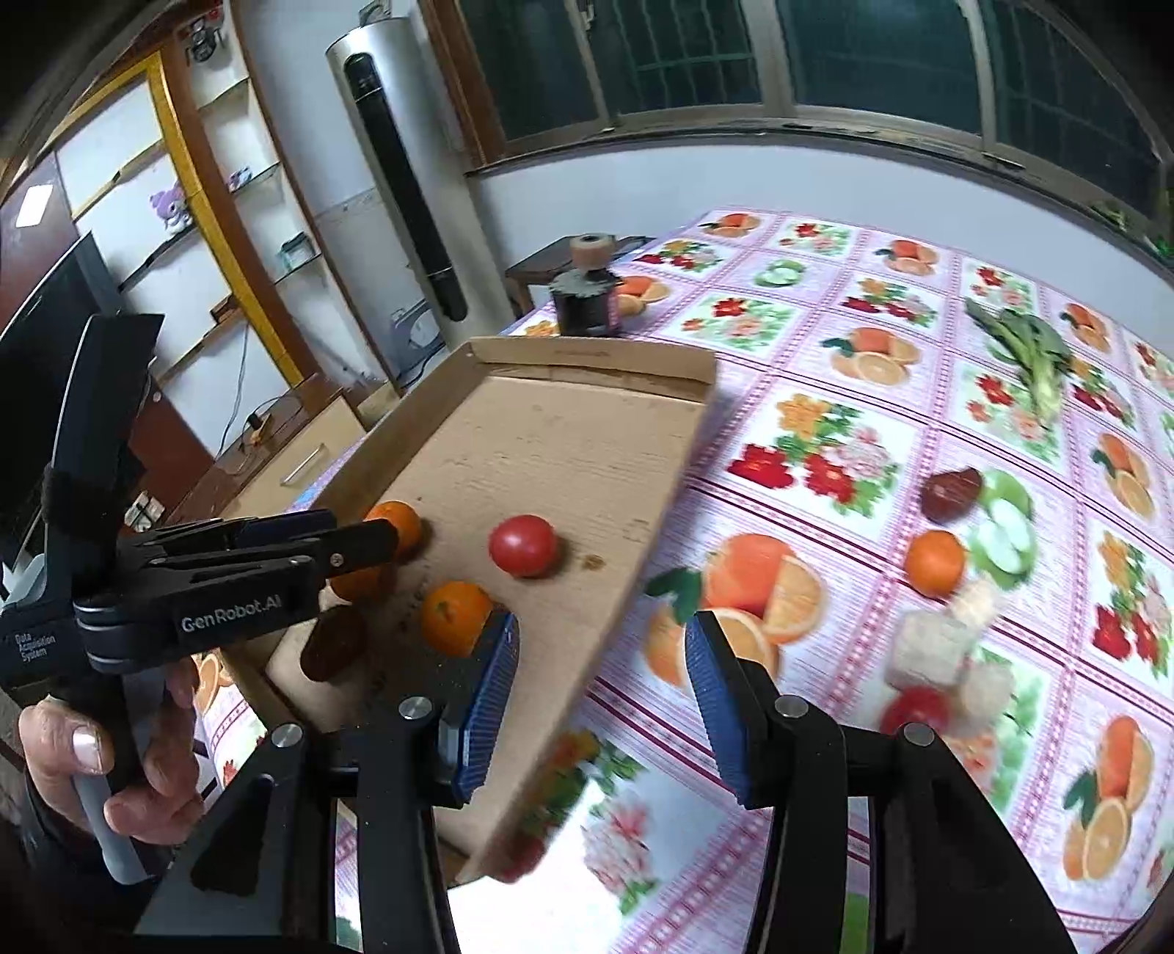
Would a robot that believes the wrinkled brown date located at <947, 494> is further left than the dark bottle located at <585, 289> in this view be mistaken? -> Yes.
Suppose a radar at the camera lens pinged once. Would the echo off the wrinkled brown date arrive after the echo off the dark bottle located at <585, 289>? -> No.
If the image were rotated 180 degrees in its own plane, which side of the dark bottle located at <585, 289> would the wrinkled brown date be on, left or right? -> Left.
With fake shallow focus locked on the nearest part of the scene, which of the dark bottle located at <585, 289> or the wrinkled brown date would look softer? -> The dark bottle.
If the robot collected items in top-down order as shown in the photo, which of the wrinkled brown date or the dark bottle located at <585, 289> would be collected earlier? -> The dark bottle.
If the image were displayed upside down on a monitor, which of the tomato located at <523, 544> or the dark bottle located at <585, 289> would a viewer see further up the screen? -> The tomato.
